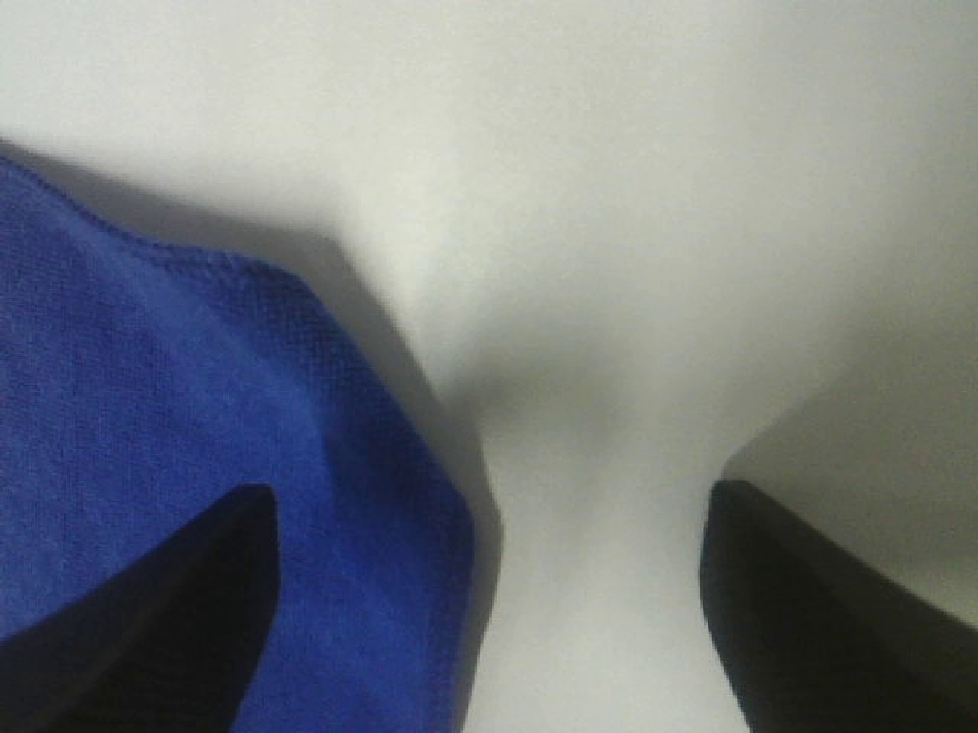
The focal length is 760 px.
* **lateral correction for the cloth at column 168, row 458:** left
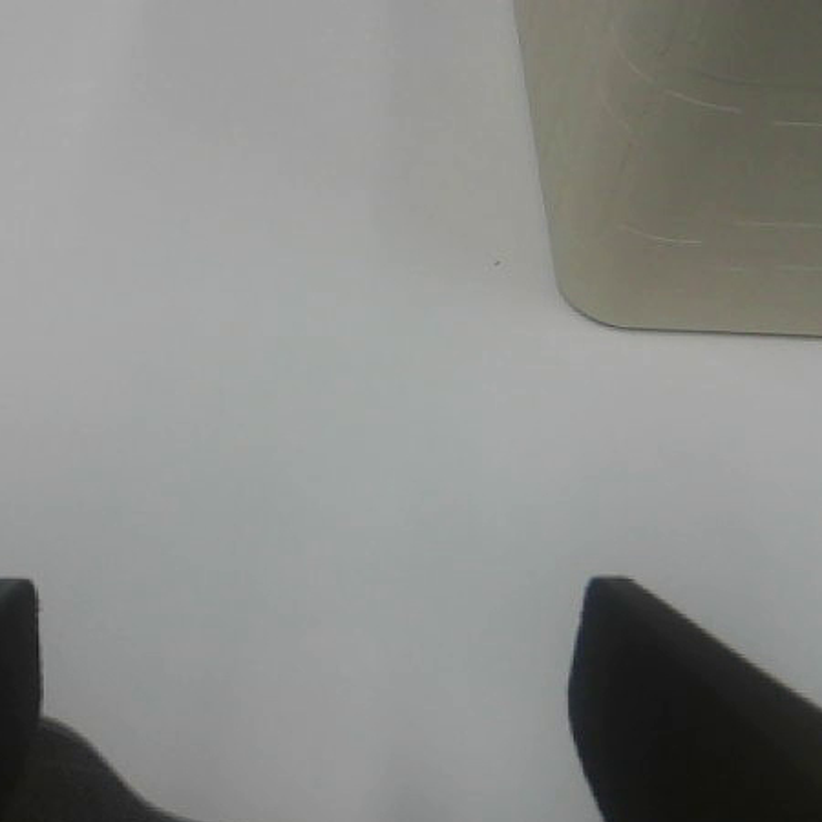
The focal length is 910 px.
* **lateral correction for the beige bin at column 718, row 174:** right
